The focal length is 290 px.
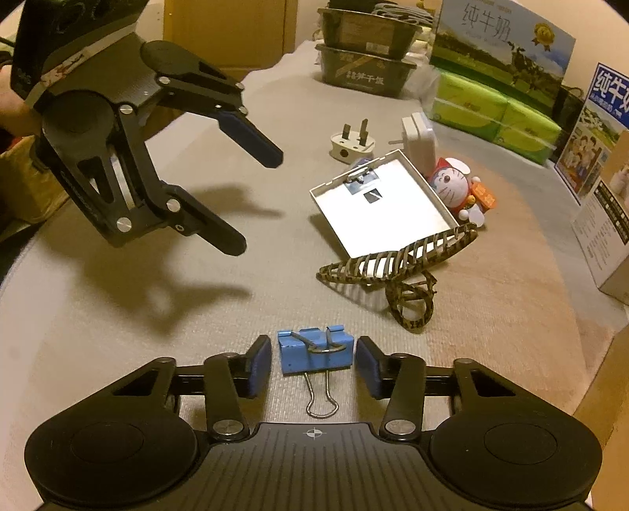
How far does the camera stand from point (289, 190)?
0.838ft

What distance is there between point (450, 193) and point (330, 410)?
20.7 cm

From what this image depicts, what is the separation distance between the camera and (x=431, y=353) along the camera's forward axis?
168mm

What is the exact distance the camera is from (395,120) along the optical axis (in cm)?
40.5

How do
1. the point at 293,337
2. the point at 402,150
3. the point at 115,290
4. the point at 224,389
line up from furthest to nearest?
the point at 402,150
the point at 115,290
the point at 293,337
the point at 224,389

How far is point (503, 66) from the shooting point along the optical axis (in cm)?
35.1

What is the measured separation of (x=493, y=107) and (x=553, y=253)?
0.962ft

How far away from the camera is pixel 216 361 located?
0.089 meters

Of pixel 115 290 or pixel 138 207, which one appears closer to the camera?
pixel 138 207

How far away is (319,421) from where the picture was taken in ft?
0.456

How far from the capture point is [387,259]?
17.7cm

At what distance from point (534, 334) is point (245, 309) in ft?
0.717

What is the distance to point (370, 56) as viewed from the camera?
0.431 m

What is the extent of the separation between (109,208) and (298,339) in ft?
0.354

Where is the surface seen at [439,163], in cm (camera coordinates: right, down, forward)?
(12.5, -10.7, 25.6)

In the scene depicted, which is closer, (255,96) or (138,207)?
(138,207)

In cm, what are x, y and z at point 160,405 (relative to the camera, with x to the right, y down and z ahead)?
(-3.7, 3.3, 6.0)

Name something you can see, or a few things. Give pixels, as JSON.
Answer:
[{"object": "landscape carton", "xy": [499, 51]}]
